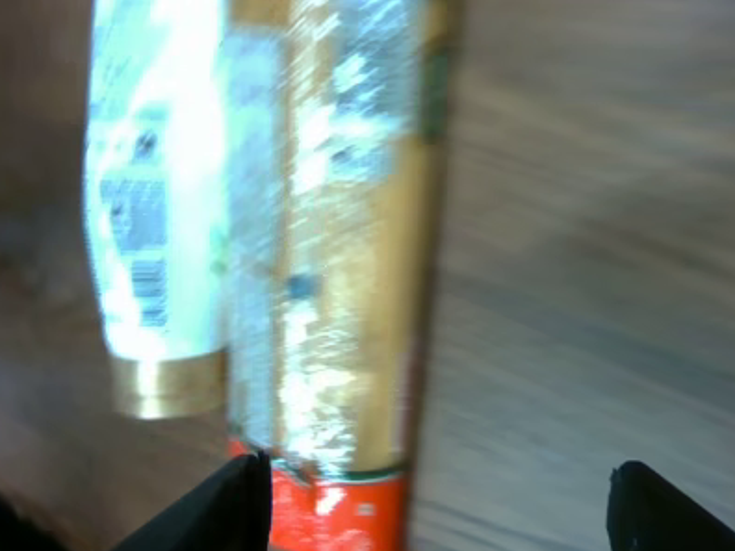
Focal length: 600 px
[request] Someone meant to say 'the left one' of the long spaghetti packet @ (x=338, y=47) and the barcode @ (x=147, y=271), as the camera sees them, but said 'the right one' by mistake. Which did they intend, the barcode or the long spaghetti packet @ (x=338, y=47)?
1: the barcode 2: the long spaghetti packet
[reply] 1
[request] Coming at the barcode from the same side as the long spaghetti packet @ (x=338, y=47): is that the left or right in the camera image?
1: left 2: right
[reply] 2
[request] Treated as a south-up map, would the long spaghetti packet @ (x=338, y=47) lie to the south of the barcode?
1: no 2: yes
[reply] 2
